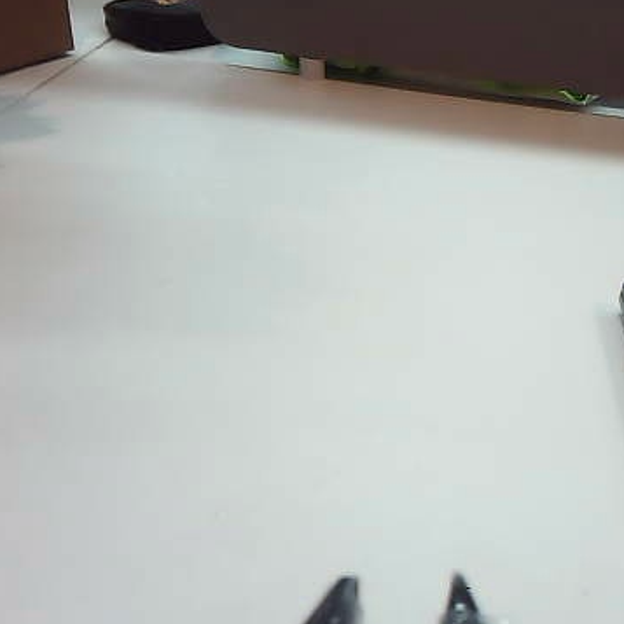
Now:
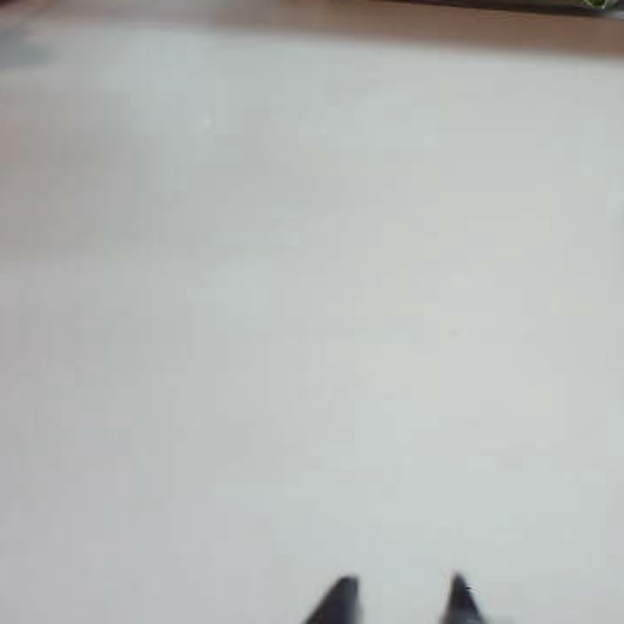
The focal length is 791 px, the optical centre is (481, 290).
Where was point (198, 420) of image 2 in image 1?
[179, 510]
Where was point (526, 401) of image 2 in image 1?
[493, 501]
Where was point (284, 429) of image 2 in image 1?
[261, 521]
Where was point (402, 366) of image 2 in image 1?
[377, 461]
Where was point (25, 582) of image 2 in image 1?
out of view
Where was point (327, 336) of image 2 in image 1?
[307, 428]
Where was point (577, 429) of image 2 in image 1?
[539, 532]
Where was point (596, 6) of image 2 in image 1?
[578, 101]
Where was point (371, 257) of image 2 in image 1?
[353, 349]
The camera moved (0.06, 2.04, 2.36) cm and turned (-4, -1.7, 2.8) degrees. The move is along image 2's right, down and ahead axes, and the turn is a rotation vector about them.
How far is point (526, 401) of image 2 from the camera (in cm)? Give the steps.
In image 1: (493, 501)
Lens distortion: small
Without the rotation = (493, 501) rotated by (4, 1.7, -2.8) degrees = (525, 442)
Parallax in y = 442 - 401 = 41 px
Pixels from centre = 442 - 290 = 152 px
Depth = (focal length · move down - pixels from centre · move ahead) / parallax = (791 · 2.04 - 152 · 2.36) / 41 = (1613.64 - 358.72) / 41 = 1254.92 / 41 = 30.6 cm
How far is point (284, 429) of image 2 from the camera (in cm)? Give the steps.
In image 1: (261, 521)
Lens distortion: small
Without the rotation = (261, 521) rotated by (4, 1.7, -2.8) degrees = (300, 470)
Parallax in y = 470 - 429 = 41 px
Pixels from centre = 470 - 290 = 180 px
Depth = (focal length · move down - pixels from centre · move ahead) / parallax = (791 · 2.04 - 180 · 2.36) / 41 = (1613.64 - 424.8) / 41 = 1188.84 / 41 = 29.0 cm
